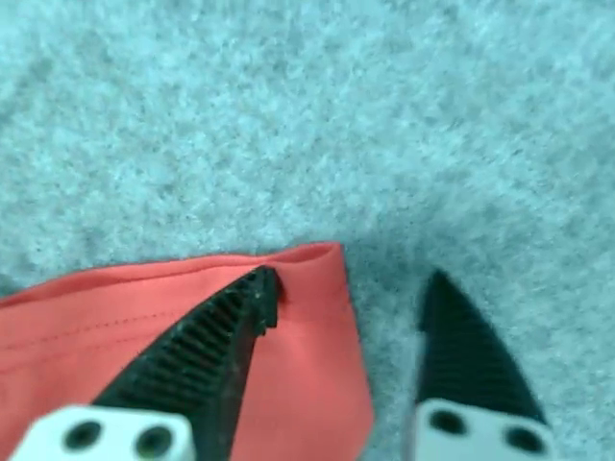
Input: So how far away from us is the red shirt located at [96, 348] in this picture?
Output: 5.2 inches
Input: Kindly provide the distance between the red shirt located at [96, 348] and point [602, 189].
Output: 5.9 inches
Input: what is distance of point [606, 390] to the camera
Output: 5.7 inches
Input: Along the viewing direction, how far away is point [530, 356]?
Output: 5.5 inches
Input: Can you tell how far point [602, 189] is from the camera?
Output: 4.4 inches
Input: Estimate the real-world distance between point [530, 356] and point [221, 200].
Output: 4.2 inches
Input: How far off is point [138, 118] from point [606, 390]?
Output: 6.6 inches
